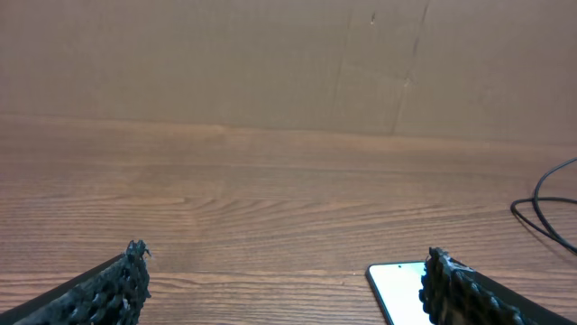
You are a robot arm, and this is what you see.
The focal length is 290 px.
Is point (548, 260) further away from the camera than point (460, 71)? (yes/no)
no
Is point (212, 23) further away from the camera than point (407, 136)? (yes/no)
no
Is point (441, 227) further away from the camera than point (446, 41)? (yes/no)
no
